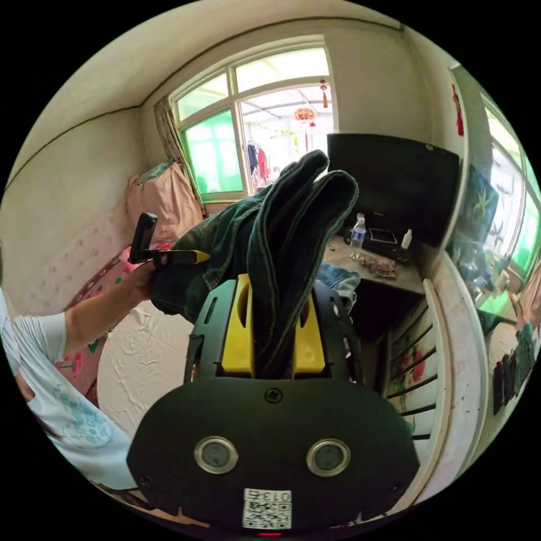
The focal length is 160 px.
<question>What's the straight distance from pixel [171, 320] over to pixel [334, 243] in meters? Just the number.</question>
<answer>1.14</answer>
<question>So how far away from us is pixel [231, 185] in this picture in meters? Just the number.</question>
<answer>1.77</answer>
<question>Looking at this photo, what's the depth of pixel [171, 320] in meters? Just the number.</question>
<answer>0.80</answer>
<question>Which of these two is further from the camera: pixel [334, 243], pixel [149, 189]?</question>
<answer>pixel [149, 189]</answer>
